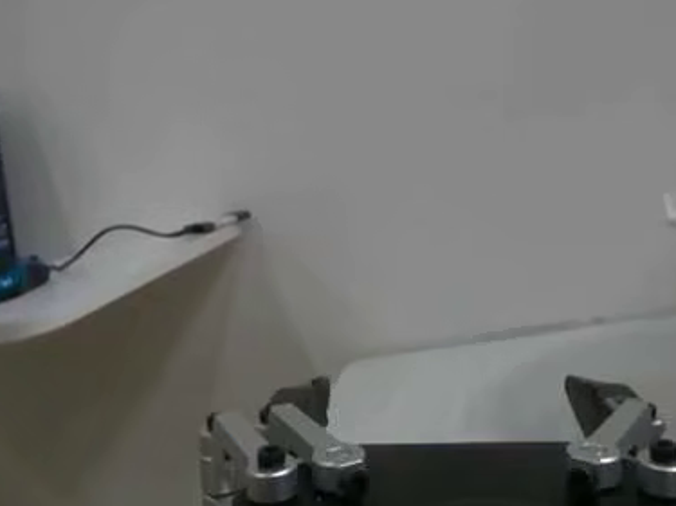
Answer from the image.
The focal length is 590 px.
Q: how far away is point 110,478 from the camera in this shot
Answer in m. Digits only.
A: 0.976
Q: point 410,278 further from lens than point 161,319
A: nope
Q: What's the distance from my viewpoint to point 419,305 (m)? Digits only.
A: 0.751
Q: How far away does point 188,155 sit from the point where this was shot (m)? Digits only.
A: 0.801
